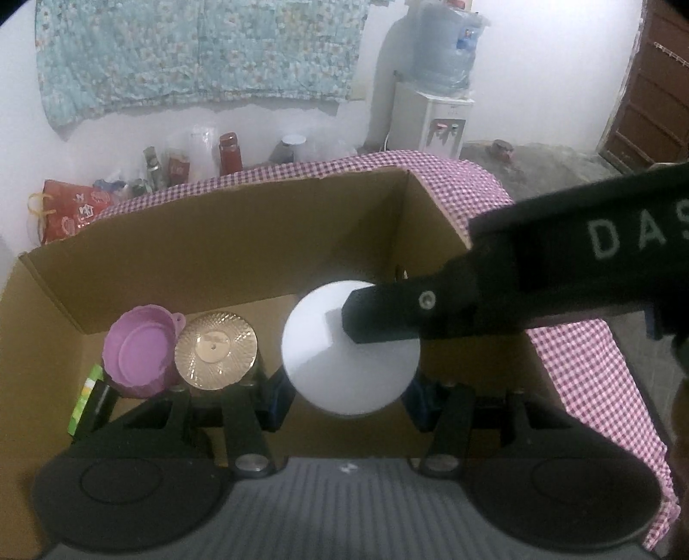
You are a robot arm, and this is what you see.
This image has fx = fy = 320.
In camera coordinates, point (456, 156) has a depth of 137.7 cm.
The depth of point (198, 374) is 17.6 cm.
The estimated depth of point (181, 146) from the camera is 109.4 cm.
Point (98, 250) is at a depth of 18.8 cm.
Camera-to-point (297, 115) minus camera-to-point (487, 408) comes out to 111.3 cm.
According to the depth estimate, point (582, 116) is 163.5 cm from the camera.
